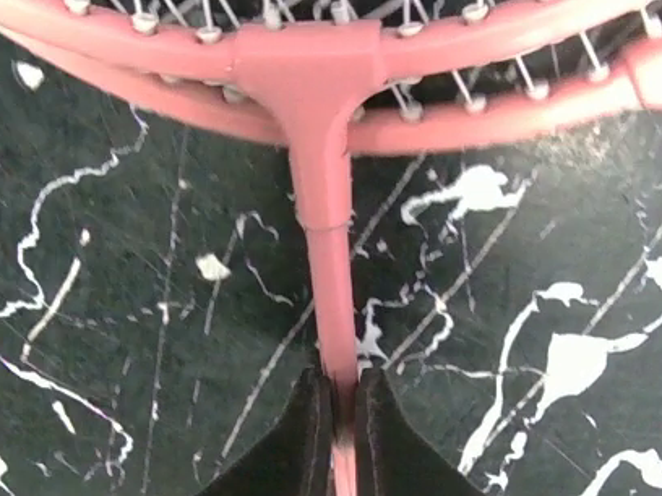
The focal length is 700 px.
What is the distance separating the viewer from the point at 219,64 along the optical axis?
0.352 ft

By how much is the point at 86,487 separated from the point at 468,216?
13.1cm

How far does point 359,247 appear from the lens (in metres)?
0.139

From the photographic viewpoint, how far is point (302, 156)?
0.112m

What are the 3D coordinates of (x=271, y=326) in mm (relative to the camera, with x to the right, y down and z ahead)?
(-13, 17, 153)

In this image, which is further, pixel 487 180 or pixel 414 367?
pixel 414 367

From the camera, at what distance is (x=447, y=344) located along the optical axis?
15.0cm

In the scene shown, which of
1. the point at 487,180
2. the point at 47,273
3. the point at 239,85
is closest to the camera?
the point at 239,85

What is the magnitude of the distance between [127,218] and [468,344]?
0.075 meters

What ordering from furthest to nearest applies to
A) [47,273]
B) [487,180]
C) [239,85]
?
[47,273], [487,180], [239,85]

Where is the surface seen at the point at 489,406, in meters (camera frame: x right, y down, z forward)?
(0.037, 0.036, 0.159)

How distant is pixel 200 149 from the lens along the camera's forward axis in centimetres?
13.1

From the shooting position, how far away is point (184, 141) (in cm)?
13.1

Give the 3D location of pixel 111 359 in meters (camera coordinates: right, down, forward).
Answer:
(-0.051, 0.026, 0.163)

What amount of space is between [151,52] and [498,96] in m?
0.055

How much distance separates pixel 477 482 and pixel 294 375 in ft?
0.185

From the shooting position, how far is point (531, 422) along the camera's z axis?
160mm

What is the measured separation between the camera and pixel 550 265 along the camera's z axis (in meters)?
0.137

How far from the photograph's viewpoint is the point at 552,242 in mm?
134

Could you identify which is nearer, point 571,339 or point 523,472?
point 571,339

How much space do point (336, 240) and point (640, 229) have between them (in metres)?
0.058

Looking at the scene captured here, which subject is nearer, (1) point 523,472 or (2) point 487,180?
(2) point 487,180
